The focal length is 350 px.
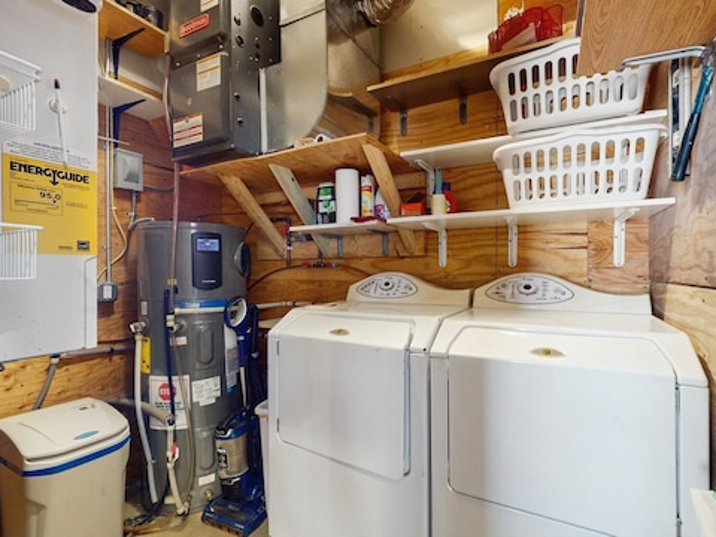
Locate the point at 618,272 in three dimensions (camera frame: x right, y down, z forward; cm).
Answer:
(114, 2, 140)

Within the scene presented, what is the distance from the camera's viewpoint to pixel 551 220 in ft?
4.60

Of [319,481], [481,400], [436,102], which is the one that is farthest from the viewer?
[436,102]

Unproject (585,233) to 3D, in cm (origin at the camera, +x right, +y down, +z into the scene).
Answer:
(103, -16, 147)

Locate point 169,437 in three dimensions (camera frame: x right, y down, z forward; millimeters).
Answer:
(-967, 885, 1927)

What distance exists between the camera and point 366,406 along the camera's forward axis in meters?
1.22

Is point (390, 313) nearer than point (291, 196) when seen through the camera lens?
Yes

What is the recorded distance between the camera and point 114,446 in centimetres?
163

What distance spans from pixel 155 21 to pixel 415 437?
95.2 inches

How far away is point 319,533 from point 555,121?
5.78ft

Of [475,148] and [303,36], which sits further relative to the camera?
[303,36]

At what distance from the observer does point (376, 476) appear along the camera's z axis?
119cm

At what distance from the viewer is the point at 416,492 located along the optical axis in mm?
1107

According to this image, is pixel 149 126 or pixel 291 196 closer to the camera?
pixel 291 196

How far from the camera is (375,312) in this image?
1.48 meters

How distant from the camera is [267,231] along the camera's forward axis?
7.46ft

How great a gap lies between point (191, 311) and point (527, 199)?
1.73 metres

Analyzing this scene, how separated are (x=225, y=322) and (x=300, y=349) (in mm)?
833

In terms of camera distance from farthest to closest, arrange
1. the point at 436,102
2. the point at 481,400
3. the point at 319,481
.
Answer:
the point at 436,102
the point at 319,481
the point at 481,400

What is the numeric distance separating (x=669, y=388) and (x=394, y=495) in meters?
0.87

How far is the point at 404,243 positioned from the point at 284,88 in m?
1.03

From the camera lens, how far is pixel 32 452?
145 cm

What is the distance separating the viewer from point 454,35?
181cm
